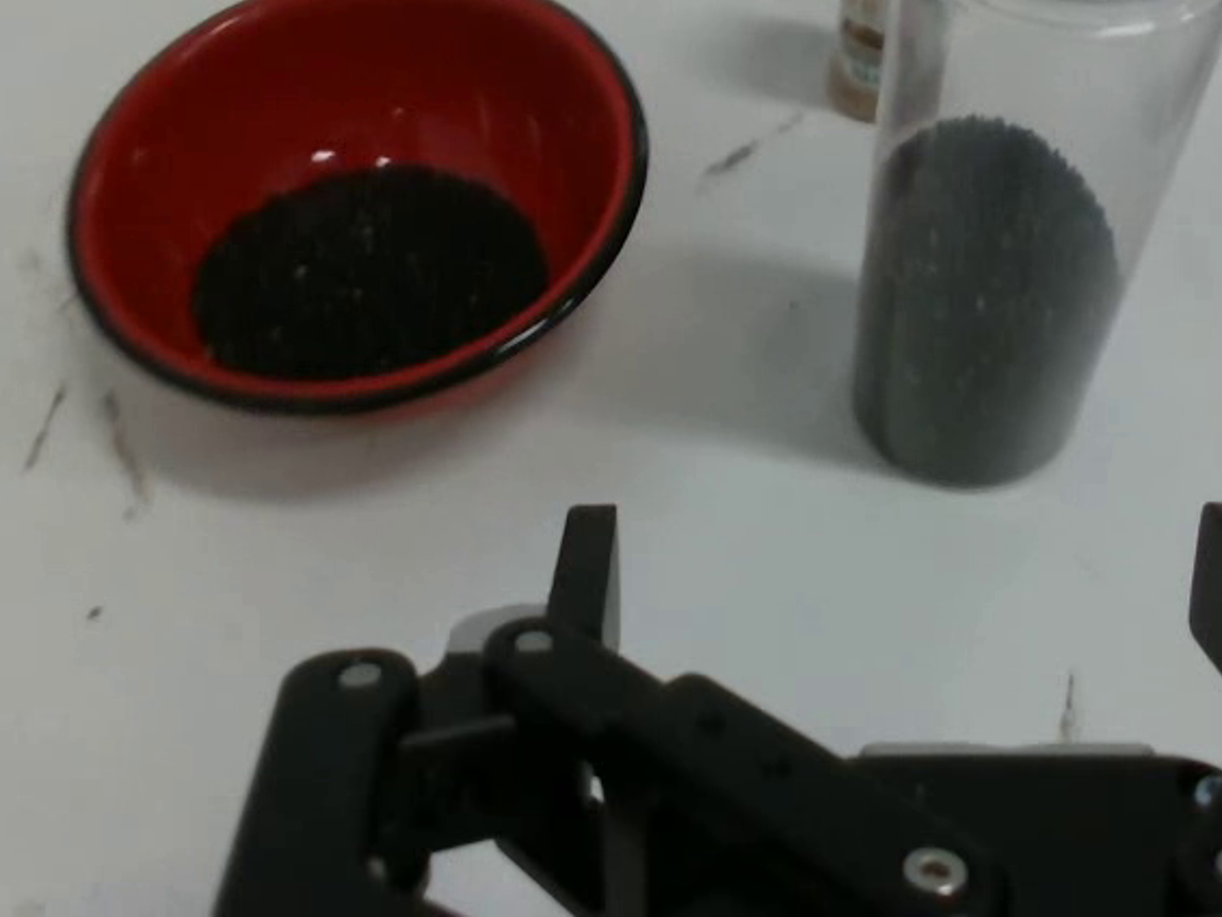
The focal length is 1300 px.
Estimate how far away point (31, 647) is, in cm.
34.8
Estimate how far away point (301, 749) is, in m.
0.117
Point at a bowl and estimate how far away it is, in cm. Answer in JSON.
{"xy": [357, 184], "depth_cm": 41.1}
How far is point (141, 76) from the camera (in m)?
0.374
